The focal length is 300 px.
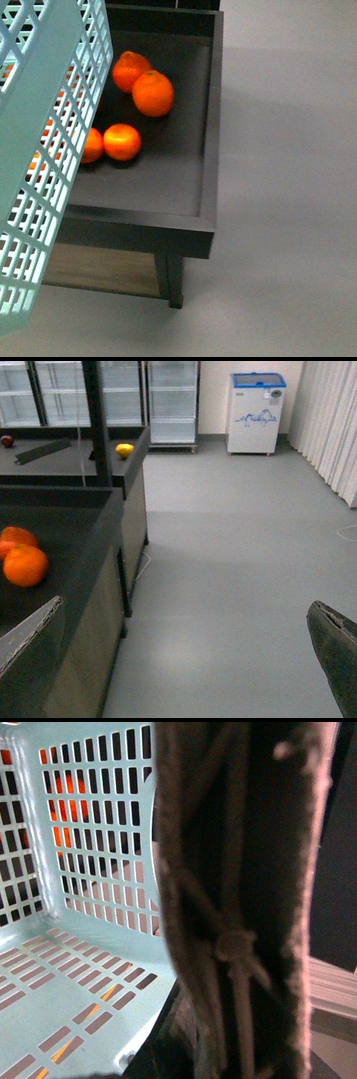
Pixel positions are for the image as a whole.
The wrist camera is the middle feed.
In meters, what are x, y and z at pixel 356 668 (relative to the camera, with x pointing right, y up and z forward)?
(0.047, -0.034, 0.080)

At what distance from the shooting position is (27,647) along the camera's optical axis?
73 millimetres

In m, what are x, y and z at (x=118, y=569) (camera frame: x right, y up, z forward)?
(-0.245, -0.123, 1.198)

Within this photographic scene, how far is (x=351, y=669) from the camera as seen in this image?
0.269ft

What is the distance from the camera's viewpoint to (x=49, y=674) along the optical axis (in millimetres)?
86

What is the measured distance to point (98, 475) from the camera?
99.6 centimetres

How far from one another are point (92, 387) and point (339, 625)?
3.143 ft

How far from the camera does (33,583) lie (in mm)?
690

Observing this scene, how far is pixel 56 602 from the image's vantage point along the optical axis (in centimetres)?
9.1

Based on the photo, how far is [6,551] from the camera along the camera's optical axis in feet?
2.413

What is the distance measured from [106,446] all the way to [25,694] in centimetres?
97.0

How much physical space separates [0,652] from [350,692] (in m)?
0.092

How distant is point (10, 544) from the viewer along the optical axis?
0.734 meters
